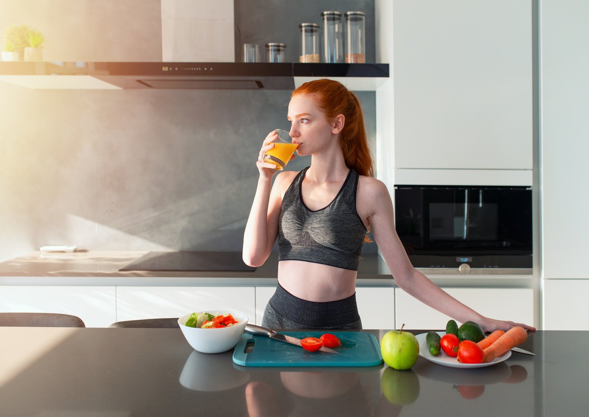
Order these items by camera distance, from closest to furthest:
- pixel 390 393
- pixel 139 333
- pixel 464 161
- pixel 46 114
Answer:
pixel 390 393 → pixel 139 333 → pixel 464 161 → pixel 46 114

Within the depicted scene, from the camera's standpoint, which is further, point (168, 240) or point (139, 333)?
point (168, 240)

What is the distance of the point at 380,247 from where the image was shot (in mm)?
1354

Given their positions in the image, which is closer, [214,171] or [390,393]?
[390,393]

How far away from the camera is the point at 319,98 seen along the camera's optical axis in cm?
137

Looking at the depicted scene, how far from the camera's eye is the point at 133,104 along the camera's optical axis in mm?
2729

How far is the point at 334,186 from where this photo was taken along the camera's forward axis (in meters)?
1.44

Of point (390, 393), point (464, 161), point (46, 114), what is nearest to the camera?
point (390, 393)

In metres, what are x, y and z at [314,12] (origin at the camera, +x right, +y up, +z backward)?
(0.12, 1.20, -2.70)

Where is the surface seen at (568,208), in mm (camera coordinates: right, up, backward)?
(1323, 2, -2123)

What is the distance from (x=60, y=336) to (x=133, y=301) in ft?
3.49

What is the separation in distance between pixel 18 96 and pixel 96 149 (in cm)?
57

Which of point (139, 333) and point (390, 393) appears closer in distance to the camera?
point (390, 393)

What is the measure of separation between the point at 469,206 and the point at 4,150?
108 inches

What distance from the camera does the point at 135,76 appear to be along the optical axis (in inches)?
88.5

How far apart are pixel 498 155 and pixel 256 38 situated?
5.12 feet

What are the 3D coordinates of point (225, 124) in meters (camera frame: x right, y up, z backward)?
(-0.43, 0.53, -2.74)

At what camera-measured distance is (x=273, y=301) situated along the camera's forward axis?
1423 mm

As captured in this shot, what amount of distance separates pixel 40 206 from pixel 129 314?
113 cm

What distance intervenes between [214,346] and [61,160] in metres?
2.27

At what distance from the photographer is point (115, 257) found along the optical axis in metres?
2.60

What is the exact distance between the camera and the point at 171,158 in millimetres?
2758

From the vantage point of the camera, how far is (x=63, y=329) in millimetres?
1167
